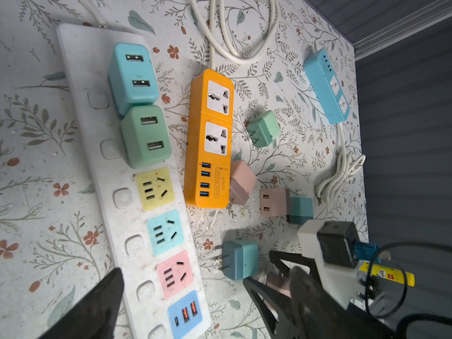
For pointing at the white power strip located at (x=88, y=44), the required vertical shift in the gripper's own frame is up.
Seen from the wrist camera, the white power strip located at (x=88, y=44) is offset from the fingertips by 10.1 centimeters left.
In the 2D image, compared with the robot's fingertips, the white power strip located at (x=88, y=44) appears higher.
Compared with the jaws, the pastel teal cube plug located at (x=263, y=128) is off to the right.
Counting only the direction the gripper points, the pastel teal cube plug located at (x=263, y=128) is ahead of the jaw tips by 22.2 centimeters.
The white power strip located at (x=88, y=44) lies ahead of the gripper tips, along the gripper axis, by 13.0 centimeters.
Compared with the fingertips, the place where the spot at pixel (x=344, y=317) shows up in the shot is lower.
